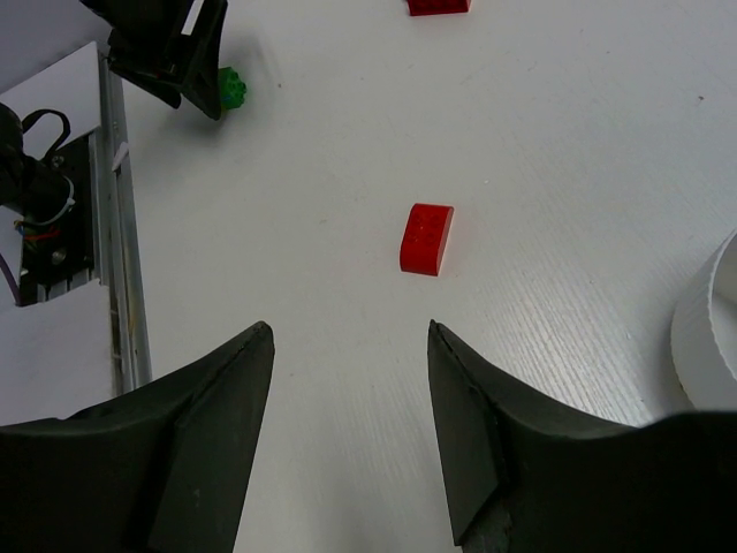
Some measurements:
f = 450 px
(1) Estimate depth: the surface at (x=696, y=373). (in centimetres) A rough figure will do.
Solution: Maybe 25 centimetres.
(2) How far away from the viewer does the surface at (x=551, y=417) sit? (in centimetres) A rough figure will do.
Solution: The camera is 7 centimetres from the surface at (x=551, y=417).
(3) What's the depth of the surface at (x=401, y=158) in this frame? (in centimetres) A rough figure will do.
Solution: I'd estimate 43 centimetres.
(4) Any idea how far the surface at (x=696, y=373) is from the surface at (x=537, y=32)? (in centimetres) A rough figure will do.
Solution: My estimate is 35 centimetres.
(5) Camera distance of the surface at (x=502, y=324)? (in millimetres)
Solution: Roughly 341 millimetres from the viewpoint.
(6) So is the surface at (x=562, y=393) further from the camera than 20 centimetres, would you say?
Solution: yes
